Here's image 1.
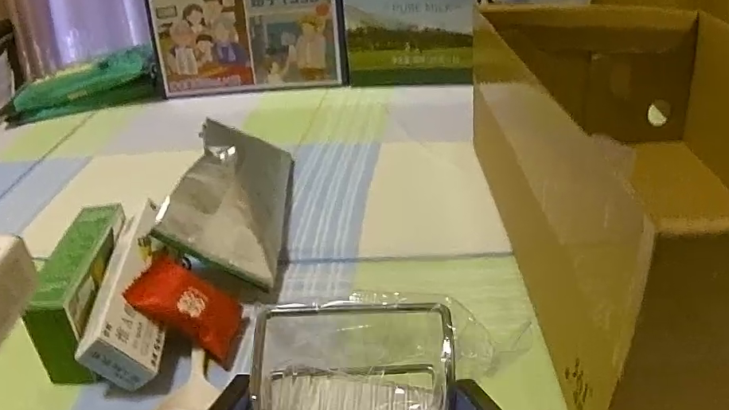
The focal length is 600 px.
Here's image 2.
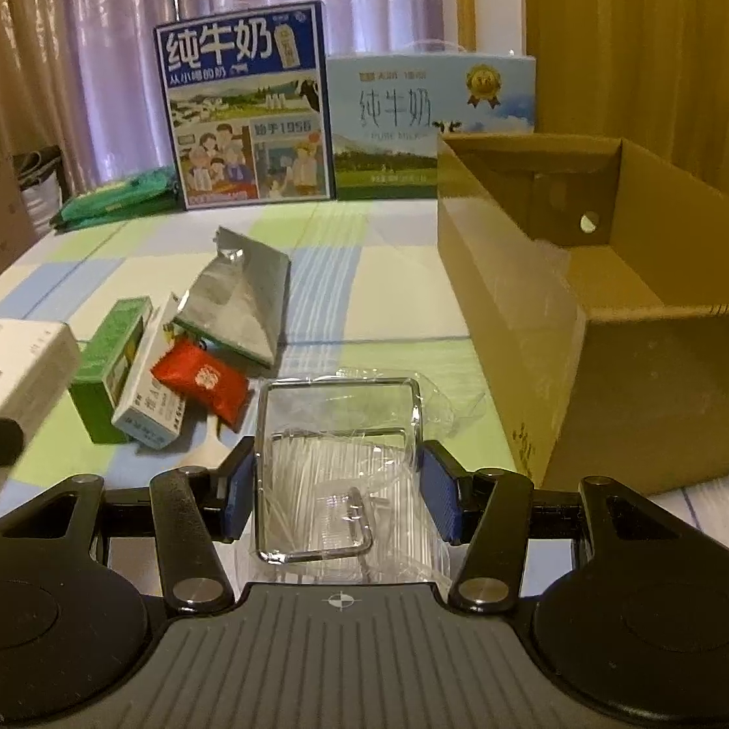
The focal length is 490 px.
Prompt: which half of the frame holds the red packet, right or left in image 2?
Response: left

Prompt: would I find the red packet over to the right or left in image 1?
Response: left

